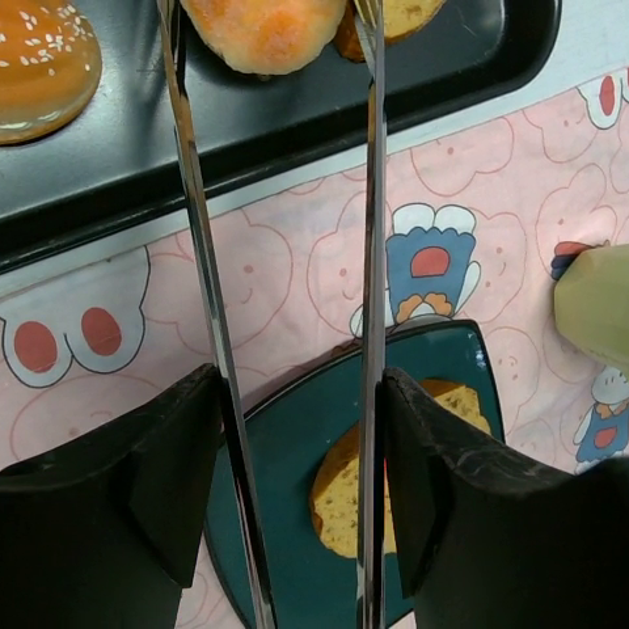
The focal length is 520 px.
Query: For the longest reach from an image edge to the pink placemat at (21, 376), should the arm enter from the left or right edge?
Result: right
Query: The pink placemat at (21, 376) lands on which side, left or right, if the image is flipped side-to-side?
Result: right
